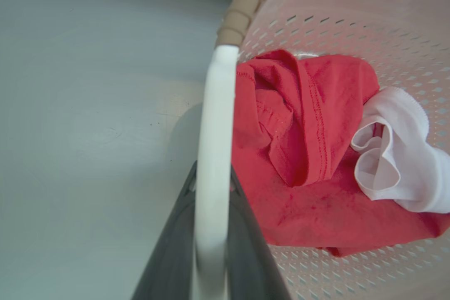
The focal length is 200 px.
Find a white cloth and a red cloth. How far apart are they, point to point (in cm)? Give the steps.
White cloth: pixel (405, 175), depth: about 16.9 cm
Red cloth: pixel (318, 199), depth: about 18.5 cm
Gap across the image: about 7.4 cm
Depth gap = 18.5 - 16.9 = 1.6 cm
Straight-line distance = sqrt(gap across the image^2 + depth gap^2) = sqrt(7.4^2 + 1.6^2) = 7.6 cm
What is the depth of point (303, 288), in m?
0.175
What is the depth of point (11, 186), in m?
0.173
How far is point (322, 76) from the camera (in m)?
0.164
